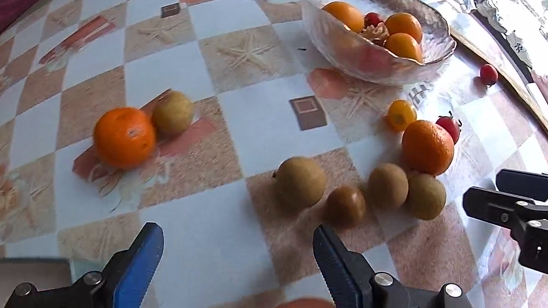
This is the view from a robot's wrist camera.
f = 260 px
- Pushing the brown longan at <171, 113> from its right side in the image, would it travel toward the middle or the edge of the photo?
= the edge
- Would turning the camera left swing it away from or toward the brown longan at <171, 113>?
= toward
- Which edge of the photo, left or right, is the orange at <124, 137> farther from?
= right
